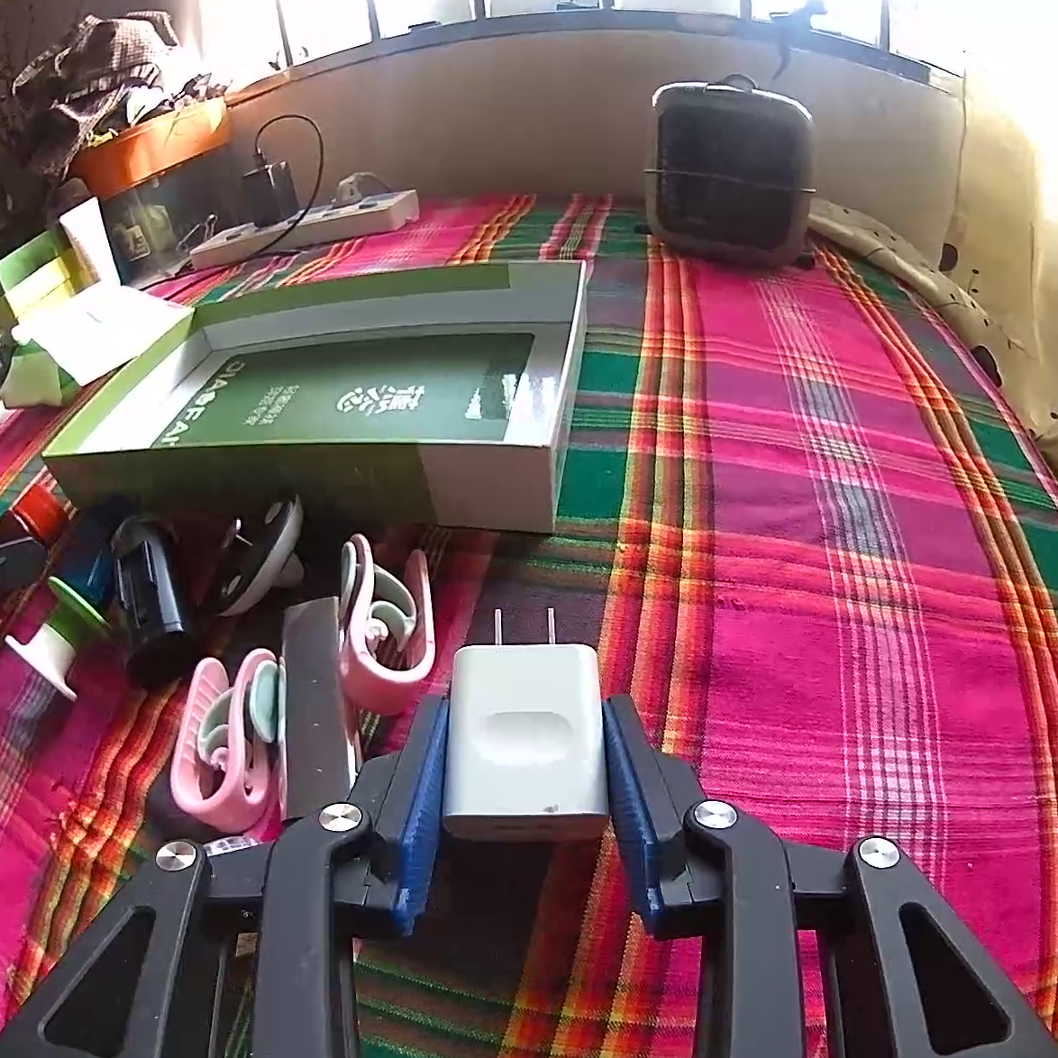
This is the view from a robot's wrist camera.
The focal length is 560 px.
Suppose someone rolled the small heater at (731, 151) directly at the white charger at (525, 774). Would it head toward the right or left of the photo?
Left

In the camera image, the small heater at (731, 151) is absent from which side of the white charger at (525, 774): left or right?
Left

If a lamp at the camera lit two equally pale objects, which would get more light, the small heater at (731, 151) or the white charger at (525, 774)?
The white charger

